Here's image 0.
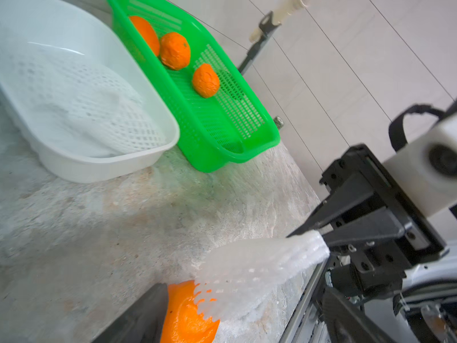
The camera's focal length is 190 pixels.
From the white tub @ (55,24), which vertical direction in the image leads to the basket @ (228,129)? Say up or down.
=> Down
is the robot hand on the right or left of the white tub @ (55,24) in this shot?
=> Right
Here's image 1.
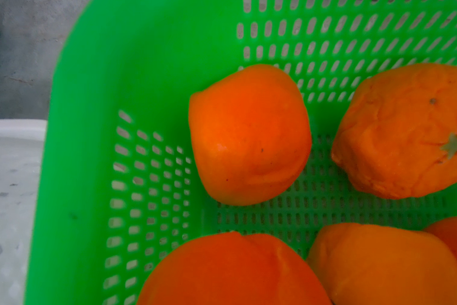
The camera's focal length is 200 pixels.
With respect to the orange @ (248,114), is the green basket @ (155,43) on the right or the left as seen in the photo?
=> Left
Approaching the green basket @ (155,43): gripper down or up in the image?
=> Up
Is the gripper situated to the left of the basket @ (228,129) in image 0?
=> Nope
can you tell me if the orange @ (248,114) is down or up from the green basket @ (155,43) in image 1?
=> Down
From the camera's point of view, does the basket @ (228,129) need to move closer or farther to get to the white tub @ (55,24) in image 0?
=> Closer
